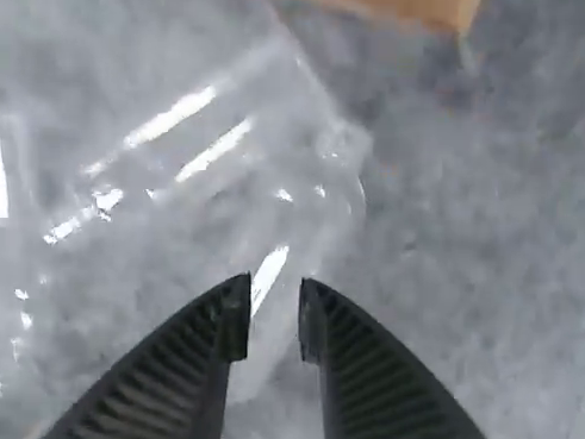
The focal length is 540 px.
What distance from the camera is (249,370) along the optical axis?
0.243m

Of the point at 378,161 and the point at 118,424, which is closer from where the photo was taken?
the point at 118,424

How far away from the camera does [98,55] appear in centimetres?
19.8

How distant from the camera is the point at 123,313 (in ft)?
0.771

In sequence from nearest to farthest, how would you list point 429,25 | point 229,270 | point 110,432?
point 110,432, point 429,25, point 229,270

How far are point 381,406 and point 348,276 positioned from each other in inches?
5.29

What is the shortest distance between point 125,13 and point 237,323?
13.0 cm

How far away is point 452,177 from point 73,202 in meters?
0.151

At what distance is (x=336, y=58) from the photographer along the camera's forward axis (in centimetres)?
19.6

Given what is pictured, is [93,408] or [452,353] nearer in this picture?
[93,408]

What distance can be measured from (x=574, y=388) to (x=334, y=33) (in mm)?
192

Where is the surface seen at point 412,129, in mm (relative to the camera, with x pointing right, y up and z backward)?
(46, 35, -203)

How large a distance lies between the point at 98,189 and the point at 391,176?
0.380ft

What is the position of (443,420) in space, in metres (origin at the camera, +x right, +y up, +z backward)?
(0.025, -0.033, -0.087)

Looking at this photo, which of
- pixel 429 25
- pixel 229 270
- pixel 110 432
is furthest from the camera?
pixel 229 270

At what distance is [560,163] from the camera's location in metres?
0.207

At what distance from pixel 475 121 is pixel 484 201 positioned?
0.108 feet

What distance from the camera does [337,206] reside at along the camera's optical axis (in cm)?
21.6

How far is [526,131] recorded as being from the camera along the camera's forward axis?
20.3 centimetres

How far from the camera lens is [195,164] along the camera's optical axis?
21.1 centimetres

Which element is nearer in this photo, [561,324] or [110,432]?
[110,432]

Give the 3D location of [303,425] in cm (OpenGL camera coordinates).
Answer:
(0.5, -9.6, -25.4)

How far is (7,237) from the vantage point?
223 mm
